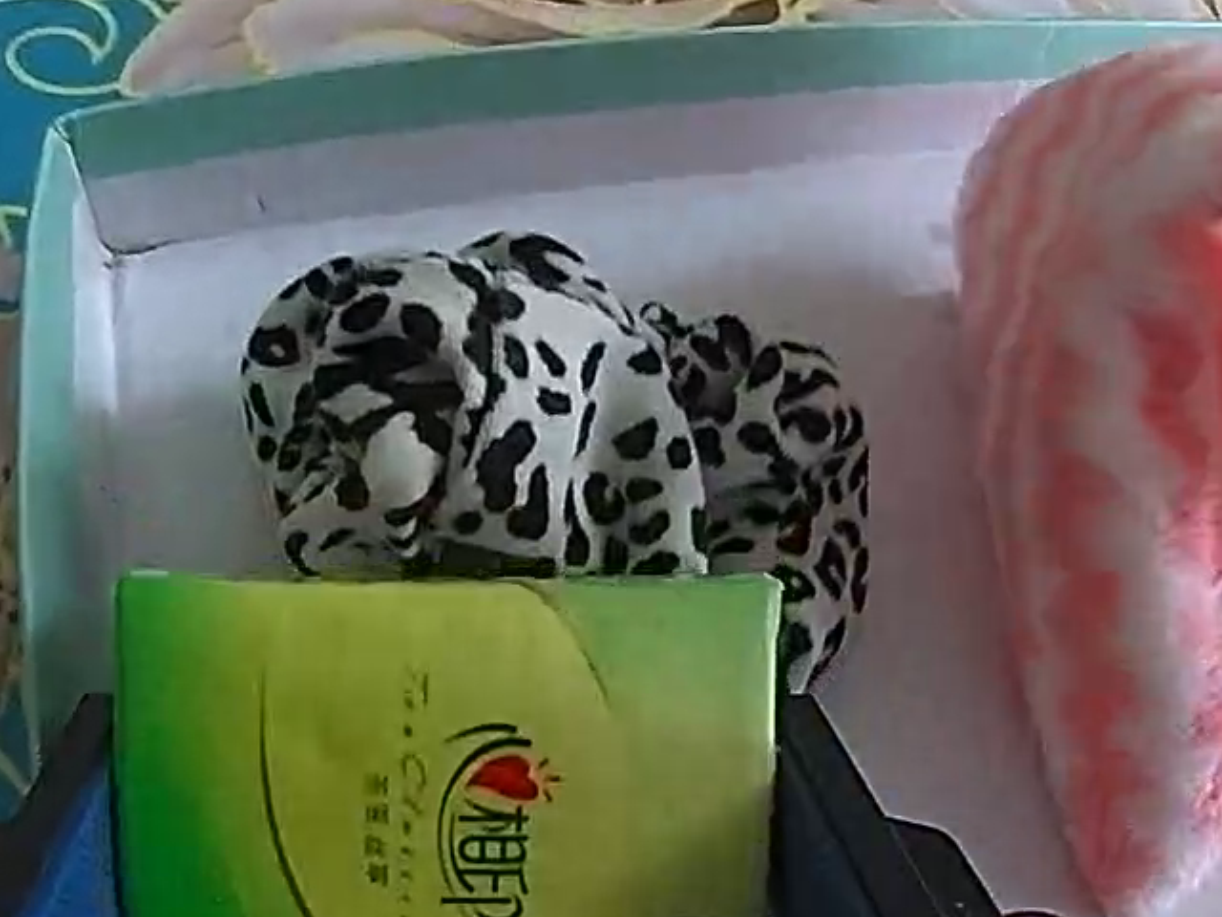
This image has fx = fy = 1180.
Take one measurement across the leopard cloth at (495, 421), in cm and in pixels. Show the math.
Actual span ≈ 7.7 cm
Edge pixels: (241, 360), (867, 512)
Span in the image = √((867 - 241)² + (512 - 360)²) = 644 px
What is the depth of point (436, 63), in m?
0.168
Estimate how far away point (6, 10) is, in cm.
21.6
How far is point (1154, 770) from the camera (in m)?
0.118
